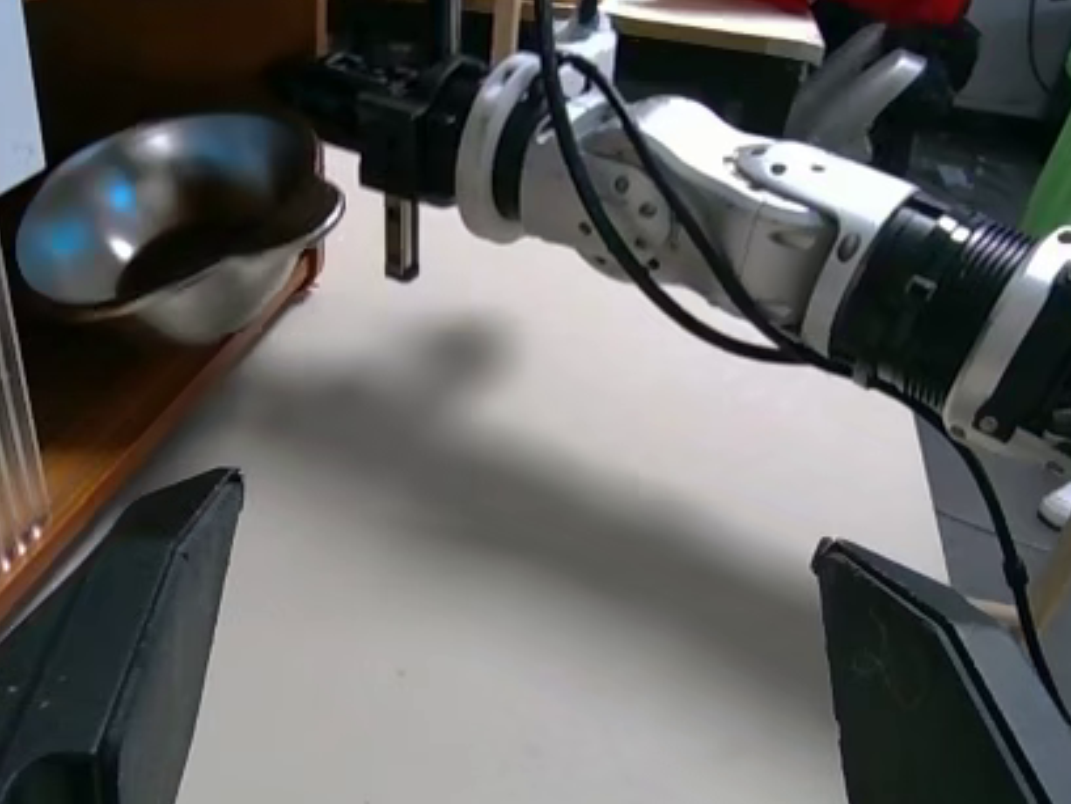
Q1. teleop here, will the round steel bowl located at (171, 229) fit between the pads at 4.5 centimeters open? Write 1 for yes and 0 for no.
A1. 0

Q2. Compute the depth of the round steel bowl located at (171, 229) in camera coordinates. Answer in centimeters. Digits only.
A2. 40.3

